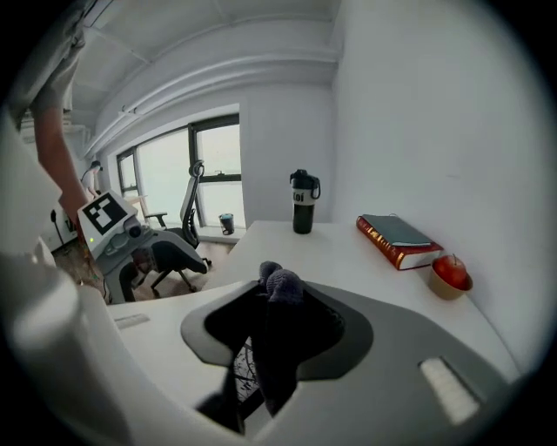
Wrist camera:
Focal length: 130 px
[request] How much distance separates the camera from the point at (x=203, y=226)? [centimetres] Roughly is fine.
[reply] About 208 cm
[request] How much distance separates the camera from the point at (x=269, y=247)? [centimetres] Roughly is fine.
[reply] About 38 cm
[request] How much distance separates the camera from the point at (x=224, y=199)? [centimetres] Roughly is fine.
[reply] About 193 cm
[request] How much distance separates the camera from the point at (x=223, y=282)? [centimetres] Roughly is fine.
[reply] About 25 cm
[request] How much distance separates the camera from the point at (x=374, y=119)? [centimetres] Roughly is fine.
[reply] About 52 cm
[request] How much distance separates the camera from the point at (x=182, y=177)? [centimetres] Roughly is fine.
[reply] About 178 cm
[request] Is the point at (x=241, y=271) less than 40 cm away from where the picture was taken? Answer yes or no.
[reply] Yes
